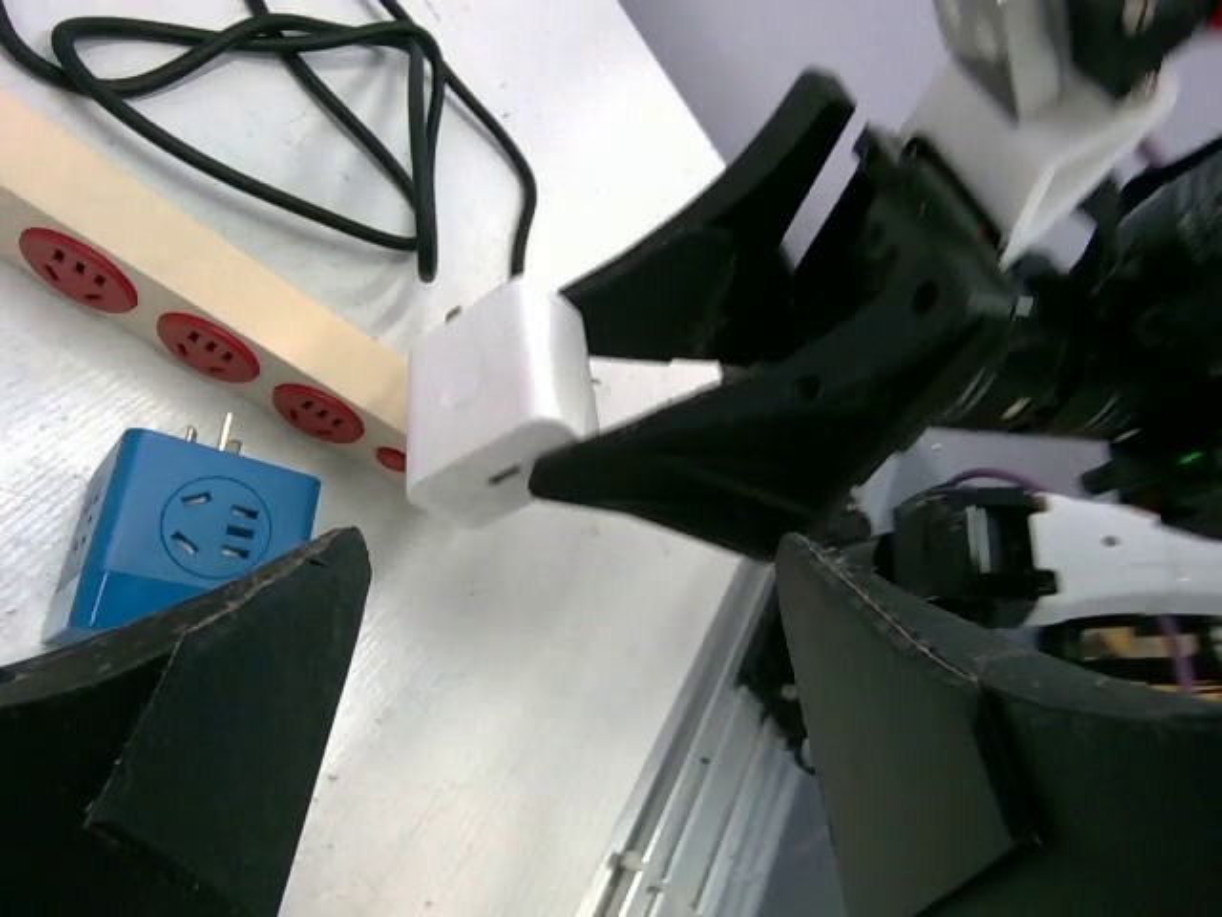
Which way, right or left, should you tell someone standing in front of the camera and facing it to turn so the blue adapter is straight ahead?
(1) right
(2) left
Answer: (1)
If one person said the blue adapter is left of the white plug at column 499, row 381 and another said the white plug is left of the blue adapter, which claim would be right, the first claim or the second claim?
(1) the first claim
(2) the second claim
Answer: (1)
